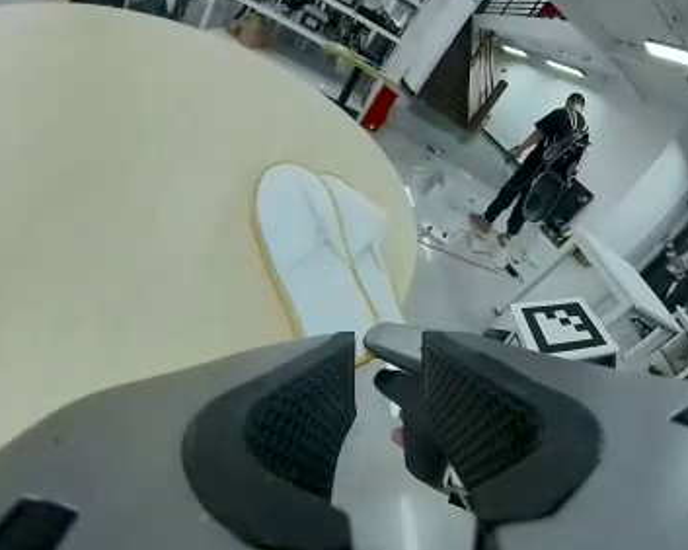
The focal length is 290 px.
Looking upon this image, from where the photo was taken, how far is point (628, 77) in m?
2.413

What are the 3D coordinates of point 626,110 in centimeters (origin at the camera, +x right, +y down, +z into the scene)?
(455.0, -237.4, 291.7)

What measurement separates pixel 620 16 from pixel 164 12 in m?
4.394

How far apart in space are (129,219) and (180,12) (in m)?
2.181

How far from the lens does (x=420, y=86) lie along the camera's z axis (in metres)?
4.528

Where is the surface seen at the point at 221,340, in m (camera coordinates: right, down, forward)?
(-0.096, 0.054, 0.235)

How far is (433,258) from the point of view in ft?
6.348

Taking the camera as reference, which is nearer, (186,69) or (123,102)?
(123,102)

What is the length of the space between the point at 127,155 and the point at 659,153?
5.393m

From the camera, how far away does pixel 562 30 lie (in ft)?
10.206

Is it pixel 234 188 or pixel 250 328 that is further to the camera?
pixel 234 188

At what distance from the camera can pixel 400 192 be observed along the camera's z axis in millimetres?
566

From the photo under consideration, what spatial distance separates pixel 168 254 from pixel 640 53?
15.844 ft

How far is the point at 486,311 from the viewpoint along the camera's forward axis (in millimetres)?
1822

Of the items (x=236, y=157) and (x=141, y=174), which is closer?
(x=141, y=174)

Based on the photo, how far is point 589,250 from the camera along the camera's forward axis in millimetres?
1313

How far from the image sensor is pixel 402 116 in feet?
13.201

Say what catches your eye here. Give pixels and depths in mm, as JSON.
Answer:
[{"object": "slippers", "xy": [318, 248], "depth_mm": 318}]
